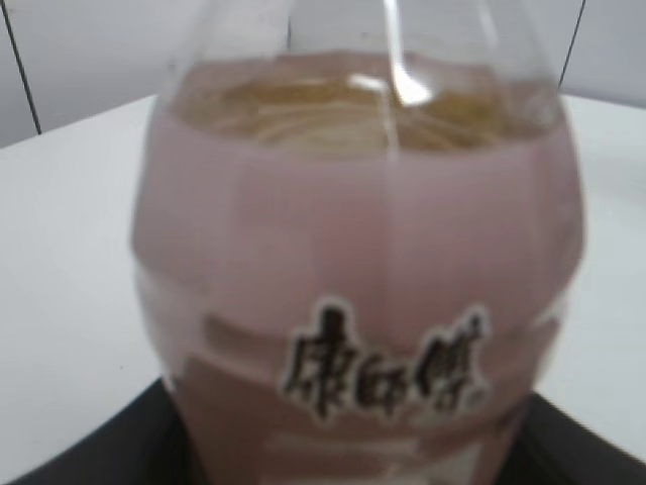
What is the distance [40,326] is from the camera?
0.886 ft

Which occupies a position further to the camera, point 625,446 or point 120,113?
point 120,113

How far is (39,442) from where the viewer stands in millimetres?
214

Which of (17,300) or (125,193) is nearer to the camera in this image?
(17,300)

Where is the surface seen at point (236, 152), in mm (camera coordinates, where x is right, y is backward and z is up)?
(-63, -362, 54)

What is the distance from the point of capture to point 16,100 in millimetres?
498

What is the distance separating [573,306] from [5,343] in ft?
1.03

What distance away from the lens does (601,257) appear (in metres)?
0.34

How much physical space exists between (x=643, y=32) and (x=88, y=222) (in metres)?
0.61

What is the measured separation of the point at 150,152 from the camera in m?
0.43

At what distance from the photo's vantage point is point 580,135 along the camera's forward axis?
501mm

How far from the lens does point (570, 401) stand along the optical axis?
0.785 ft

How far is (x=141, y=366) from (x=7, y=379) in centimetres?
6.2

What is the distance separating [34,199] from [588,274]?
0.40 metres

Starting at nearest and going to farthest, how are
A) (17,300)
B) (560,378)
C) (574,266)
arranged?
(560,378) → (17,300) → (574,266)

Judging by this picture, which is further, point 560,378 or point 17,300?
point 17,300

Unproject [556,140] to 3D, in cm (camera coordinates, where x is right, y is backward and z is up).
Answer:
(22.3, -47.7, 8.1)

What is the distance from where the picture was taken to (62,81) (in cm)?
52.7

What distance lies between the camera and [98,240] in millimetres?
336

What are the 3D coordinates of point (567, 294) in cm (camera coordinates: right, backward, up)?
(15.1, -30.9, -4.2)

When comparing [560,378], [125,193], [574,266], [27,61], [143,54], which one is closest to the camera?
[560,378]

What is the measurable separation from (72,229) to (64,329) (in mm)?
100

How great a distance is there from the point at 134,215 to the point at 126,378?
6.21 inches
